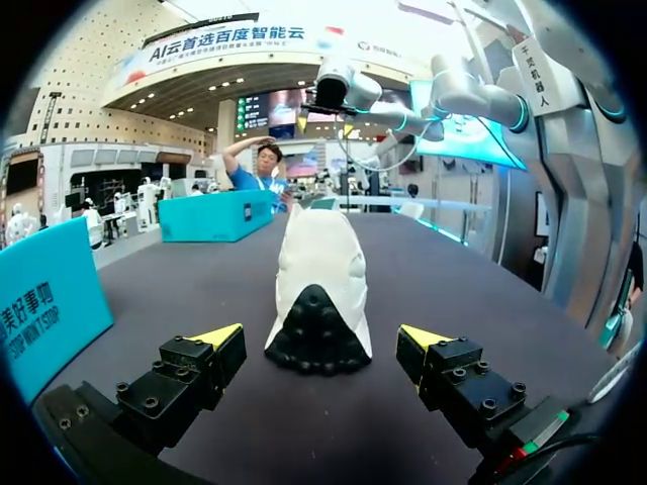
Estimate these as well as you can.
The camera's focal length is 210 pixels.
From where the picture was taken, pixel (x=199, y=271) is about 35.4 centimetres away.
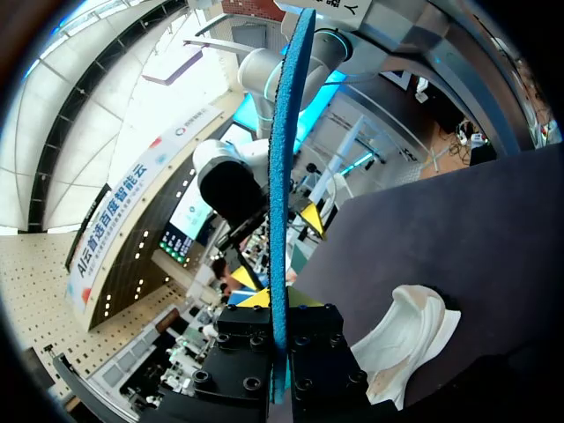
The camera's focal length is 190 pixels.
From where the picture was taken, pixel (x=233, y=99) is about 593.1 centimetres away.
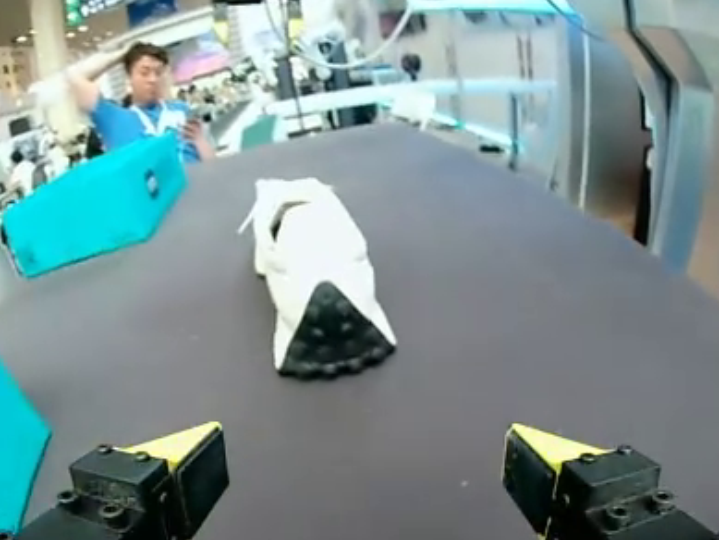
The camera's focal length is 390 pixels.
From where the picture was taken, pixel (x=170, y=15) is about 462.7 centimetres away.
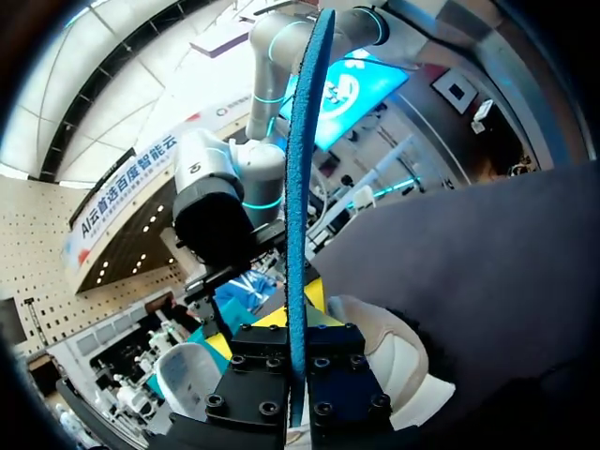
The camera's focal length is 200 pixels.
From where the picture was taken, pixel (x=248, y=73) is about 470.0 centimetres away.
